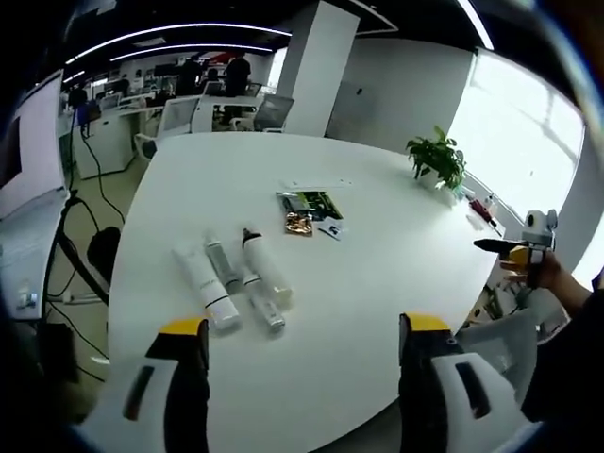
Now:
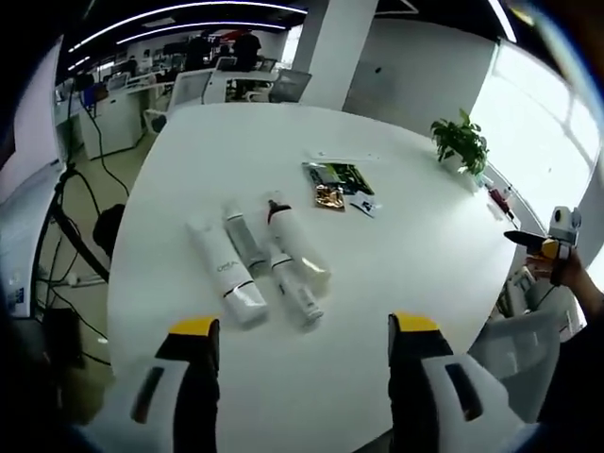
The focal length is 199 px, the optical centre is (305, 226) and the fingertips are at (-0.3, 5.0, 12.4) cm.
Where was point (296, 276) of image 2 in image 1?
[263, 293]
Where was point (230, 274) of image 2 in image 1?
[209, 290]
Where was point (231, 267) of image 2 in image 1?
[211, 285]
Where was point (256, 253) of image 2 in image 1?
[230, 274]
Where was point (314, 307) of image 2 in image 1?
[276, 317]
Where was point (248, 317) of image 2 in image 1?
[224, 325]
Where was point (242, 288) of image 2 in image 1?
[218, 301]
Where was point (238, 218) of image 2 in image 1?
[216, 245]
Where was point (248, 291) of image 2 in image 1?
[224, 304]
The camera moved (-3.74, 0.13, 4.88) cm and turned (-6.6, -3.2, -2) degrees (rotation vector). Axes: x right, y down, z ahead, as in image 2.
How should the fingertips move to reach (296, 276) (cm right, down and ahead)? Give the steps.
In image 1: (263, 293)
Lens distortion: too large to triangulate
Depth by eye ≈ 24.0 cm
Right of the camera ≈ -1.1 cm
Down from the camera ≈ 6.2 cm
Offset = (right, down, depth) − fingertips = (-1.1, 6.2, 24.0) − (-0.3, 5.0, 12.4) = (-0.8, 1.2, 11.6) cm
Is that point where the fingertips would close? no
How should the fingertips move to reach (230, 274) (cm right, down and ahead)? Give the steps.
In image 1: (209, 290)
Lens distortion: too large to triangulate
Depth by eye ≈ 21.6 cm
Right of the camera ≈ -8.8 cm
Down from the camera ≈ 5.6 cm
Offset = (right, down, depth) − fingertips = (-8.8, 5.6, 21.6) − (-0.3, 5.0, 12.4) = (-8.5, 0.6, 9.2) cm
Is that point where the fingertips would close? no
